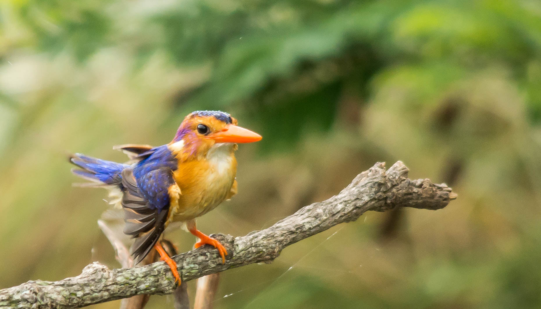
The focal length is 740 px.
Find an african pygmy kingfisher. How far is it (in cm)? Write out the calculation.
Position in the image: (172, 180)
Edge pixels: (124, 211), (252, 132)
Size in the image = √((252 - 124)² + (211 - 132)²) = 150 px
Actual size ≈ 7.6 cm
Distance = focal length × actual size / size in the image = 740 × 7.6 / 150 = 37.5 cm
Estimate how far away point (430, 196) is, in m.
0.389
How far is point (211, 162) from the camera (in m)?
0.373
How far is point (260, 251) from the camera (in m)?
0.373
